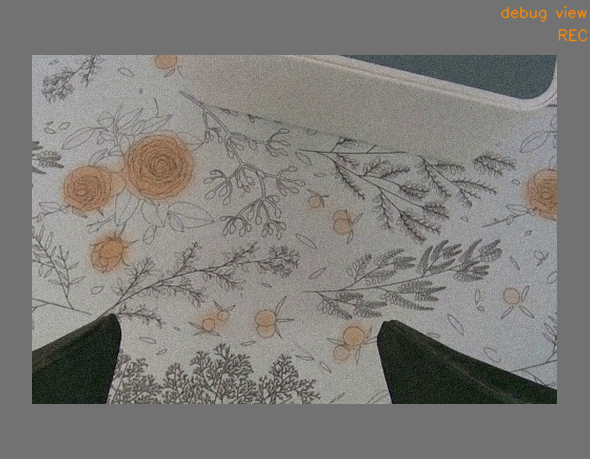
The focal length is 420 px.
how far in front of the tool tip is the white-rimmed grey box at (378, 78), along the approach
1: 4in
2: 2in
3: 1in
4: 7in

1: 4in

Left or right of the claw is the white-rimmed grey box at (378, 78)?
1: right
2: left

1: right

